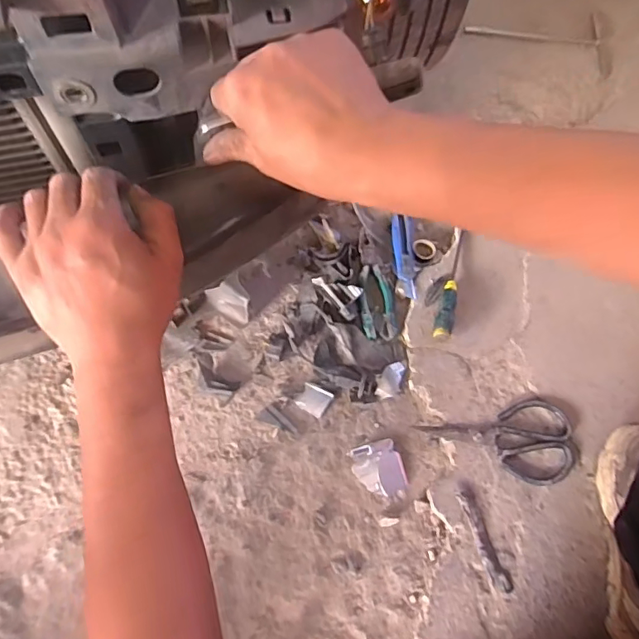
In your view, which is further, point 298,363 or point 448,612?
point 298,363

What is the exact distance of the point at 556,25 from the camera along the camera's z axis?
1.17 m

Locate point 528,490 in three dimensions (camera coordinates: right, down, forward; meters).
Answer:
(0.290, 0.237, 0.732)

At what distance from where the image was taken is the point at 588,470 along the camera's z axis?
73.9 centimetres

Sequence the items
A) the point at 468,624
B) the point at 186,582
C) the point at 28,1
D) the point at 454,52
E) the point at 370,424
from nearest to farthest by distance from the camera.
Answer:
1. the point at 28,1
2. the point at 186,582
3. the point at 468,624
4. the point at 370,424
5. the point at 454,52

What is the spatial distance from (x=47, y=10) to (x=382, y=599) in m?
0.71

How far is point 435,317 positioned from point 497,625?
1.387 feet

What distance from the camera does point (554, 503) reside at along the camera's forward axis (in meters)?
0.72

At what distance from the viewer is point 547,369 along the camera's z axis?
0.82 metres

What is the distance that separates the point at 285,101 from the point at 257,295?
0.59 m

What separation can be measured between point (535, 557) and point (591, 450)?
0.17m

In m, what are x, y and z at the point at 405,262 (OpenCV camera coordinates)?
(0.145, -0.095, 0.886)

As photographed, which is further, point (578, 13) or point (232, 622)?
point (578, 13)

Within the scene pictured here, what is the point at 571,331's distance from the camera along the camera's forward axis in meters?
0.82

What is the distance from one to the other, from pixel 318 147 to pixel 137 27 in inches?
5.68

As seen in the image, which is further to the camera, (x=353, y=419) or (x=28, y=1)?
(x=353, y=419)

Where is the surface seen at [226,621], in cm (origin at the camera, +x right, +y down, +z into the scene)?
(-12.0, 38.9, 68.0)

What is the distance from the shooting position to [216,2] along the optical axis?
34.9 centimetres

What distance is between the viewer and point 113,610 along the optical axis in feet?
0.99

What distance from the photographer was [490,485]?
739 millimetres

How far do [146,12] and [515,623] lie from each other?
76.3 cm

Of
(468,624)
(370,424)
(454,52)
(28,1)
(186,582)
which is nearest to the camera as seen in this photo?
(28,1)

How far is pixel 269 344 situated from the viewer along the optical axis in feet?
2.65
